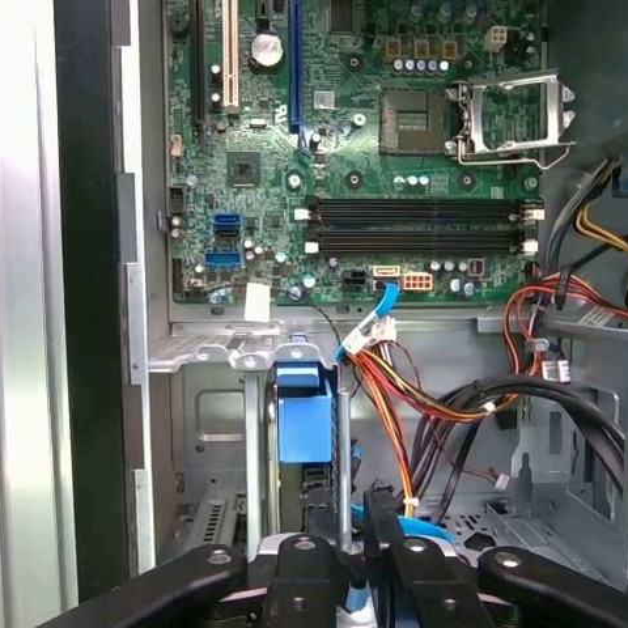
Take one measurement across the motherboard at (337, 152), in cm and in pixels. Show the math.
Actual size ≈ 22.2 cm
Endpoints: (168, 152), (509, 152)
Size in pixels = 509 − 168 = 341 px
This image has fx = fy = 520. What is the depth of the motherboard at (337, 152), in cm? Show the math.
Depth = focal length × actual size ÷ size in pixels = 520 × 22.2 ÷ 341 = 33.9 cm
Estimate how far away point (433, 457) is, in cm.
31.2
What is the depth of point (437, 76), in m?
0.338
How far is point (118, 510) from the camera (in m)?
0.187
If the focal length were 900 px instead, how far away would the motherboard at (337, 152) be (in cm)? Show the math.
Depth = focal length × actual size ÷ size in pixels = 900 × 22.2 ÷ 341 = 58.6 cm
